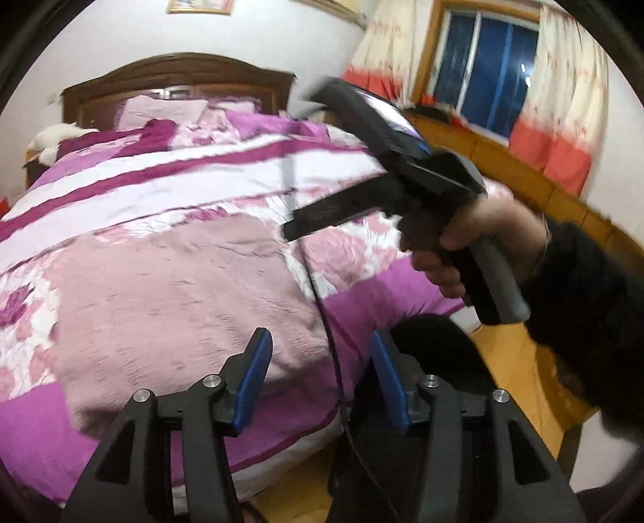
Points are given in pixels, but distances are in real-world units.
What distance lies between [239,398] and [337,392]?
0.196 m

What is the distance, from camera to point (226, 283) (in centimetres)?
22.1

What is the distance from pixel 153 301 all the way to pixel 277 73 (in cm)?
237.8

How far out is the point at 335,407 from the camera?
9.53 inches

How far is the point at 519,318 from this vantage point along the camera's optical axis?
12.4cm

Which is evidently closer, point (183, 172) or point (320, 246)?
point (320, 246)

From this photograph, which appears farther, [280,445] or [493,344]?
[493,344]

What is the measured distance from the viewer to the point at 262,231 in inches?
11.32

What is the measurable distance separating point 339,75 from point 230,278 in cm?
283.2

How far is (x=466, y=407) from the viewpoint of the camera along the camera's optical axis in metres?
0.066

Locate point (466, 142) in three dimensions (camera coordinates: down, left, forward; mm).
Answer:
(-903, -1008, 1350)

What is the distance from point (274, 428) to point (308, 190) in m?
0.446

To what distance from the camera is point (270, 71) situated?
1639 mm

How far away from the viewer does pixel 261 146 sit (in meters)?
0.752

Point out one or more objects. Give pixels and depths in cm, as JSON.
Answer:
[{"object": "pink sweater", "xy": [181, 290], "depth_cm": 20.0}]

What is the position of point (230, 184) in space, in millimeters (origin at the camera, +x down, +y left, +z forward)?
(-189, 200, 486)

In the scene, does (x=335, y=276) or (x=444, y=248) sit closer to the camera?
(x=444, y=248)

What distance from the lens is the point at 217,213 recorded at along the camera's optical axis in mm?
388
